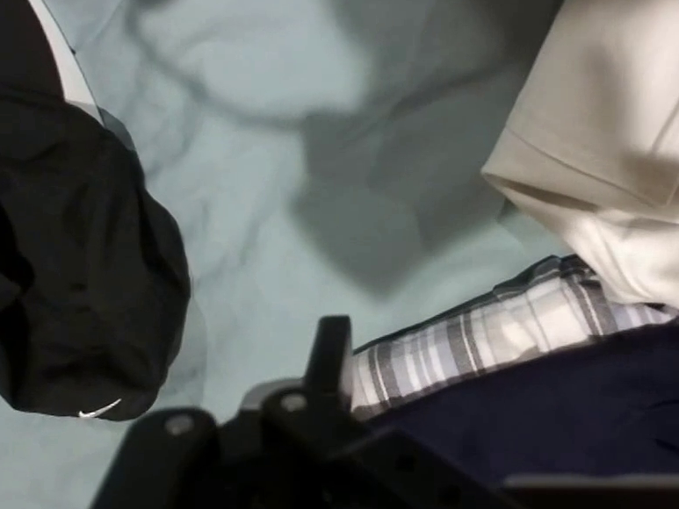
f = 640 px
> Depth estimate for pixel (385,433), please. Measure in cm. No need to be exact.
10 cm
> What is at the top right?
A piece of cream-colored fabric
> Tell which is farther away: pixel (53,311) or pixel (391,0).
pixel (53,311)
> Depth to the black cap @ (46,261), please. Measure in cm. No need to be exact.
36 cm
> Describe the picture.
A black gripper is over a pale blue-green sheet with a black Nike item on the left and cream, plaid and navy fabric on the right.
